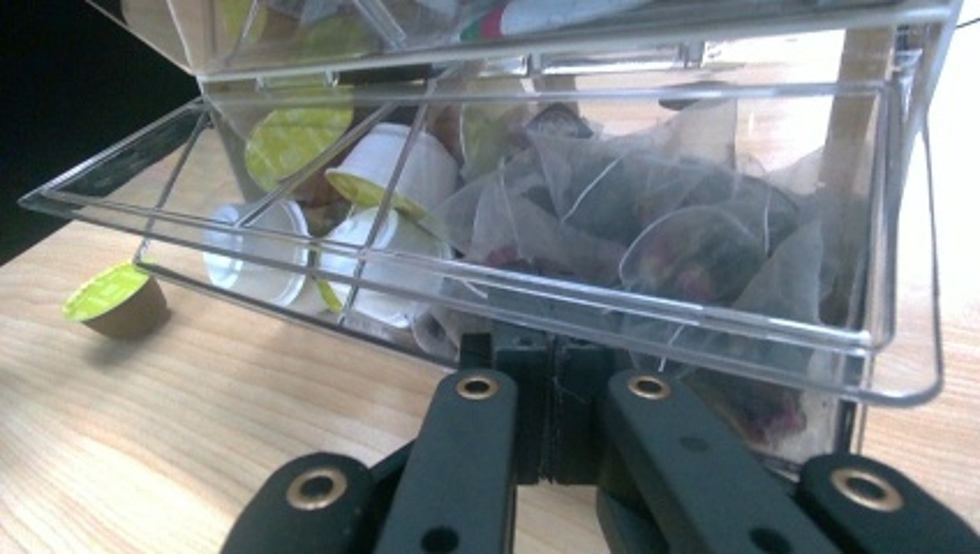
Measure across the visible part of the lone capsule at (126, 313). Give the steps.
Actual size: about 4.5 cm
Endpoints: (93, 280), (147, 334)
Size in the image = sqrt((147 - 93)^2 + (334 - 280)^2) = 76 px
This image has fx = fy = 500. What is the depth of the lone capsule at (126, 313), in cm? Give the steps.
Depth = focal length * actual size / size in the image = 500 * 4.5 / 76 = 29.6 cm
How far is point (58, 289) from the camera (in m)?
0.395
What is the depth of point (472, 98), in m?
0.194
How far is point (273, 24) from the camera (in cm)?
18.9
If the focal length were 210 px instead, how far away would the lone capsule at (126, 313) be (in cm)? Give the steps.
Depth = focal length * actual size / size in the image = 210 * 4.5 / 76 = 12.4 cm
